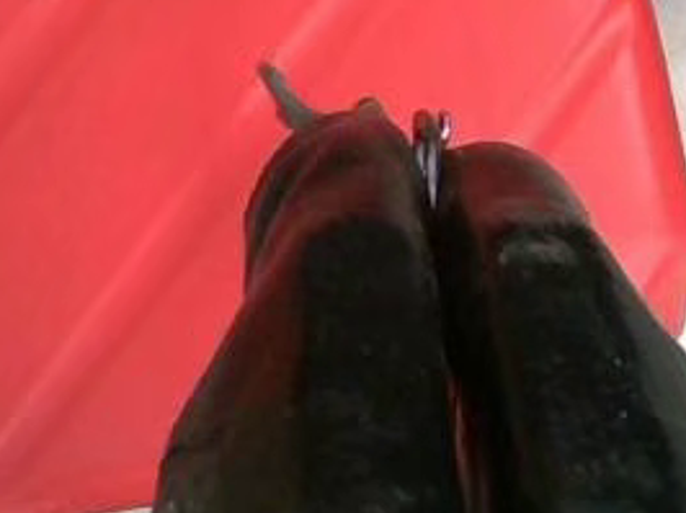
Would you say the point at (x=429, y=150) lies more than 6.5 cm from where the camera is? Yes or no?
yes
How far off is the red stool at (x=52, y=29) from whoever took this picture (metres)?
Roughly 0.214 m from the viewpoint.
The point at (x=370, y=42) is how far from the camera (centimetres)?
Around 21.2 cm.
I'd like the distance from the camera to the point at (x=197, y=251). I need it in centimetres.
21.3 cm from the camera.
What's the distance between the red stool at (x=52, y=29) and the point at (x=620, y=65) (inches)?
Straight line: 4.7 in.
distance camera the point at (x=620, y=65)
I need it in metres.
0.213 m or so.
